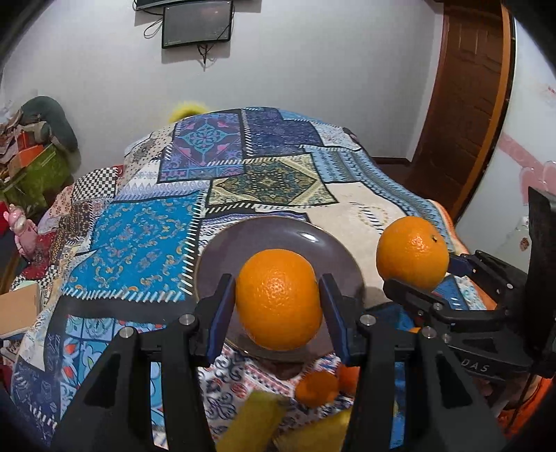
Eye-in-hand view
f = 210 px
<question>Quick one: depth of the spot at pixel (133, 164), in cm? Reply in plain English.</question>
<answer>In this image, the depth of the spot at pixel (133, 164) is roughly 50.0 centimetres.</answer>
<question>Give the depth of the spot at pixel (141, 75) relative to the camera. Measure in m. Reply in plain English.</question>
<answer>The spot at pixel (141, 75) is at a depth of 0.841 metres.</answer>
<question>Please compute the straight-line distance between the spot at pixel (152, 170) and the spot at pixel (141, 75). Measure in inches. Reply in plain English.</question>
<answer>A string stretched from the spot at pixel (152, 170) to the spot at pixel (141, 75) would measure 40.3 inches.</answer>
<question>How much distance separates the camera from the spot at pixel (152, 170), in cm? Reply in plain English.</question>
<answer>The spot at pixel (152, 170) sits 41.7 centimetres from the camera.</answer>
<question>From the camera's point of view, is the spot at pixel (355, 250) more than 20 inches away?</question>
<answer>no</answer>
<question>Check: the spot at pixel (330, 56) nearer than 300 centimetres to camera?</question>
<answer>yes</answer>
